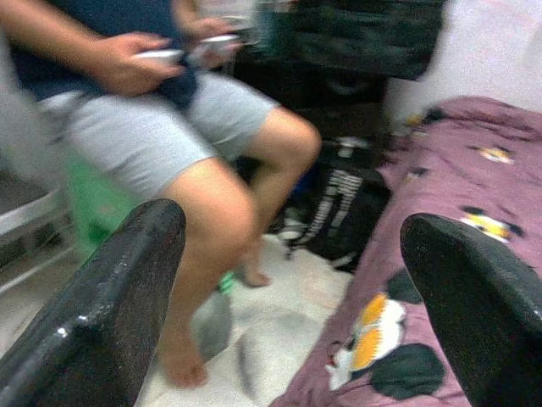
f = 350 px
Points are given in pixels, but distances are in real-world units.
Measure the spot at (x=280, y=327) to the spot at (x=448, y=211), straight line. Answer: 54.1 centimeters
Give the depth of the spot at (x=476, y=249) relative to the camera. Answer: 7.3 centimeters
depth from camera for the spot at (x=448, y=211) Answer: 77.4 centimeters
